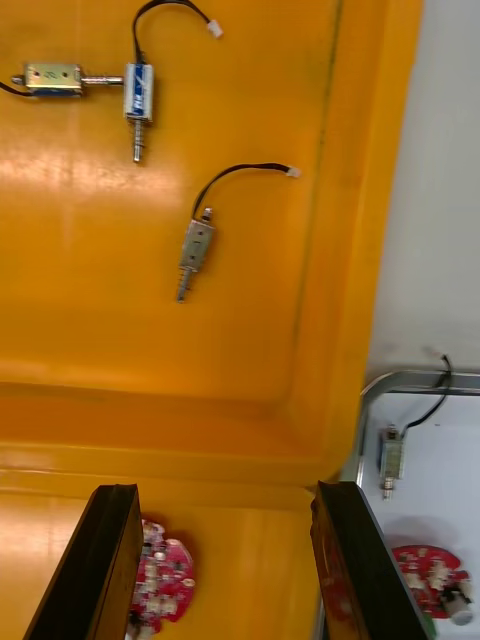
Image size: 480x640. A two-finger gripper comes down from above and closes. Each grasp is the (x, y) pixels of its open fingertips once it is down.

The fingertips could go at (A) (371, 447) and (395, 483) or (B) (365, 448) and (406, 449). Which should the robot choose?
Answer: B

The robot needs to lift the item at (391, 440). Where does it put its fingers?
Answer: [[360, 465], [408, 463]]

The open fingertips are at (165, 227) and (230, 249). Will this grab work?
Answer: Yes

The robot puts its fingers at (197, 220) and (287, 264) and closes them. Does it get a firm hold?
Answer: No

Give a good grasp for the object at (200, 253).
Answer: [[164, 245], [219, 265]]

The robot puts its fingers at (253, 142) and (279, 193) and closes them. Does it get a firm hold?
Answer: No

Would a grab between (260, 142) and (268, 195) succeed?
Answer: Yes

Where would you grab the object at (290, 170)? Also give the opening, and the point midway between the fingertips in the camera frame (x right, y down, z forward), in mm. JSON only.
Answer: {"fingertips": [[243, 147], [252, 191]], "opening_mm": 27, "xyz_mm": [11, -86, 241]}

